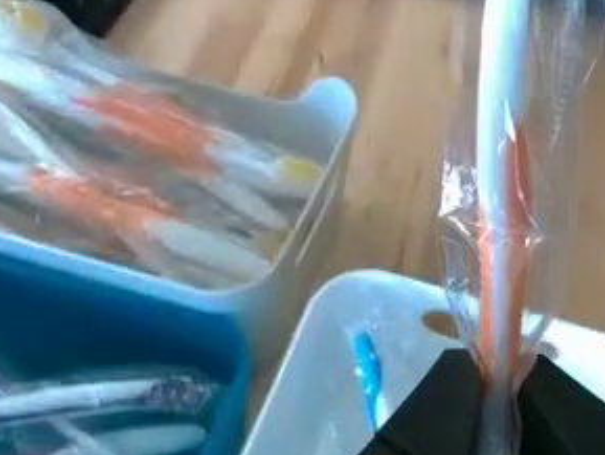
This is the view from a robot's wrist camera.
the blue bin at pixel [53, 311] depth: 12.1 inches
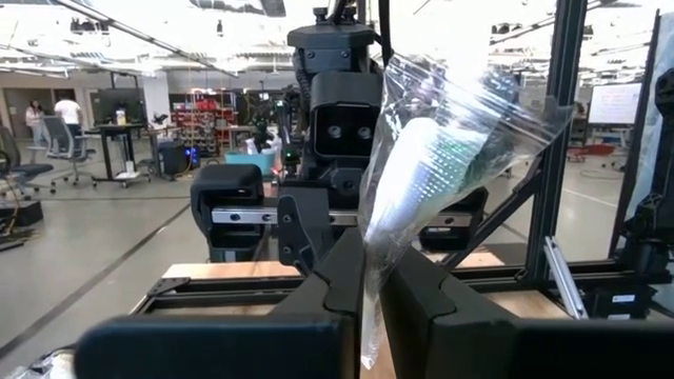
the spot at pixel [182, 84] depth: 200.0 inches
